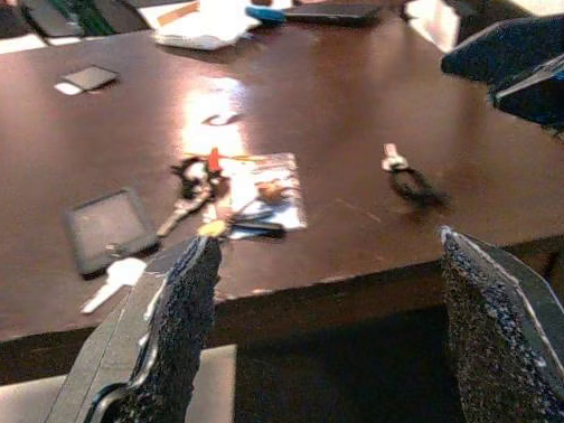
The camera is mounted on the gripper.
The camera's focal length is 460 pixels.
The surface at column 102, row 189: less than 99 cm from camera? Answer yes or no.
Yes.
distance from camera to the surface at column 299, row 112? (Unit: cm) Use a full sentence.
The estimated depth of the surface at column 299, row 112 from the camera is 52.2 cm.
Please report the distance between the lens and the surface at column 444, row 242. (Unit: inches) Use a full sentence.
The surface at column 444, row 242 sits 4.3 in from the camera.
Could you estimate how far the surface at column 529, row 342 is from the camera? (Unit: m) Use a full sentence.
The camera sees the surface at column 529, row 342 at a depth of 0.074 m.
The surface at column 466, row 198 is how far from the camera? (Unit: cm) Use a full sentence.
Measured from the camera, the surface at column 466, row 198 is 37.1 cm away.
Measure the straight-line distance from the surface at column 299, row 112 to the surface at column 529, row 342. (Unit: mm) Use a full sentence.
The actual distance between the surface at column 299, row 112 and the surface at column 529, row 342 is close to 468 mm.
